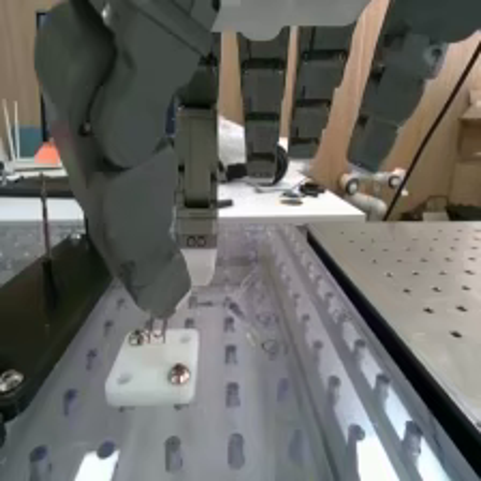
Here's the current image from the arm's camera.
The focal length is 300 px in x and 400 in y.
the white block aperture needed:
0.04 m
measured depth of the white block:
0.13 m
